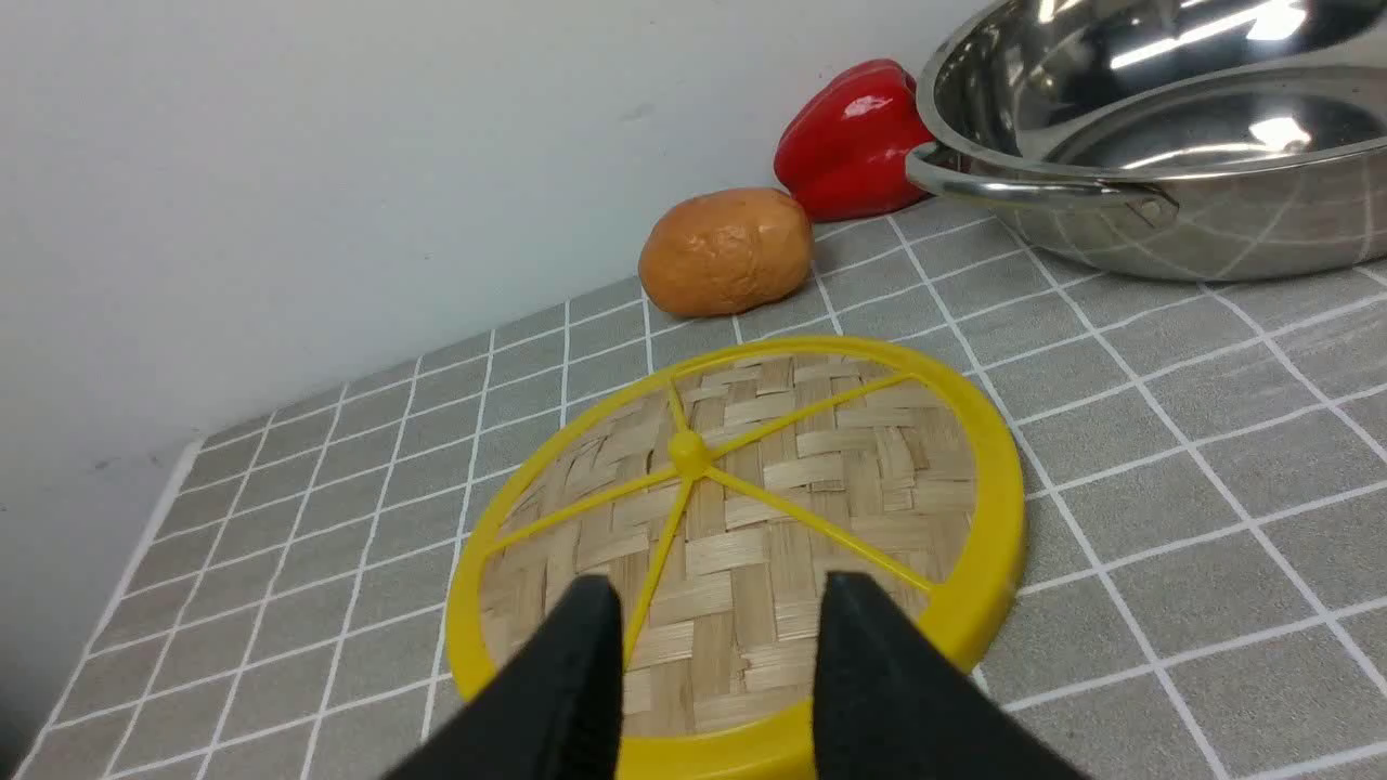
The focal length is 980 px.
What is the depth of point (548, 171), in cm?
53.8
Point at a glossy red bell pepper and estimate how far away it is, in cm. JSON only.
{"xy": [850, 139], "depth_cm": 49.8}
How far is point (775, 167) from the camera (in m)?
0.531
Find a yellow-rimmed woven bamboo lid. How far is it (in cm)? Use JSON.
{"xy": [802, 458], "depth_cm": 34.5}
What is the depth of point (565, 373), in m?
0.510
